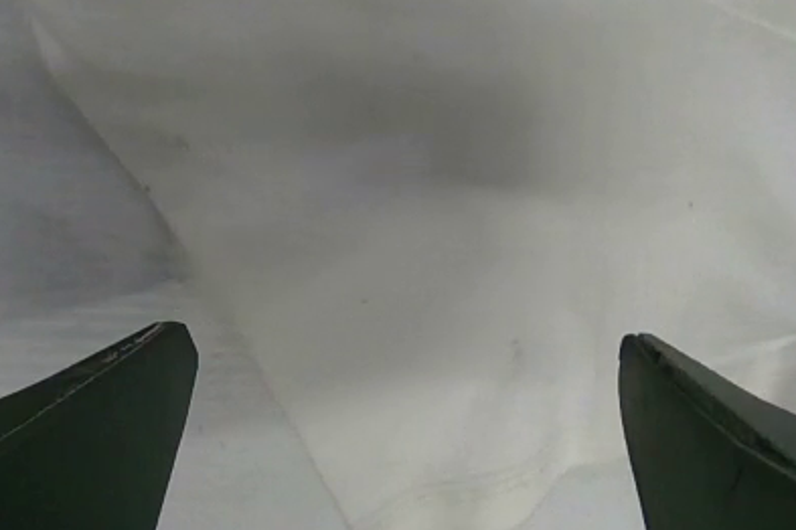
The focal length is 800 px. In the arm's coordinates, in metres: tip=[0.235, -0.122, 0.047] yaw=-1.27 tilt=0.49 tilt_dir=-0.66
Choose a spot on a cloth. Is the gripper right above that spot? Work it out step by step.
Cloth: pixel (495, 69)
Going straight down, the gripper lands at: (343, 247)
Error right in the image ≈ 0.034 m
Error up in the image ≈ 0.036 m
Image right, in the arm's axes = (cos(yaw), sin(yaw)) = (cos(-1.27), sin(-1.27)) = (0.296, -0.955)
Image up, in the arm's axes = (-sin(yaw), cos(yaw)) = (0.955, 0.296)
Move = error right × image right + error up × image up = 0.034 × (0.296, -0.955) + 0.036 × (0.955, 0.296) = (0.044, -0.022) m
Goal = tip + move = (0.235, -0.122) + (0.044, -0.022) = (0.279, -0.144) m
Distance to move = √(0.044² + (-0.022)²) = 0.049 m
Lined up (within 0.02 m)? 0.049 ≥ 0.02, so no
